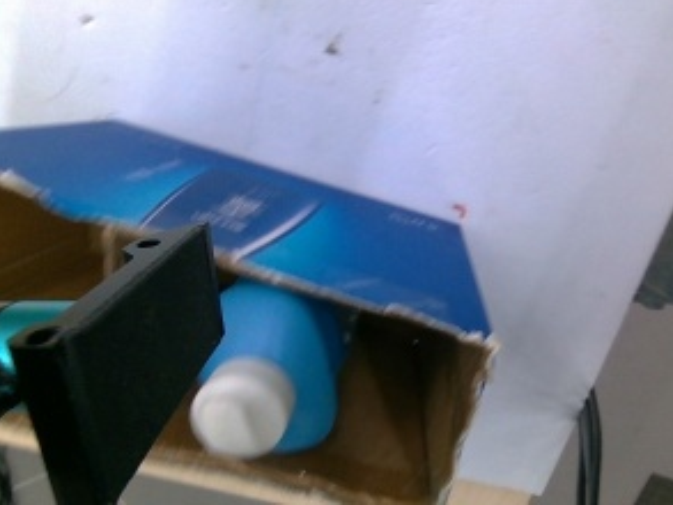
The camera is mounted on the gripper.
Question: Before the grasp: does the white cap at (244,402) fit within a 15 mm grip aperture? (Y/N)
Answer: N

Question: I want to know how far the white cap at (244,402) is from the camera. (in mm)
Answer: 172 mm

